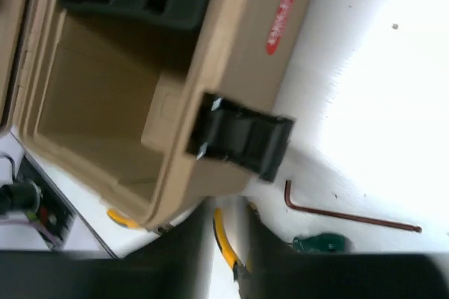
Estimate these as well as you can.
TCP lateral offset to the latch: 6 millimeters to the right.
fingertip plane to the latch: 75 millimeters.
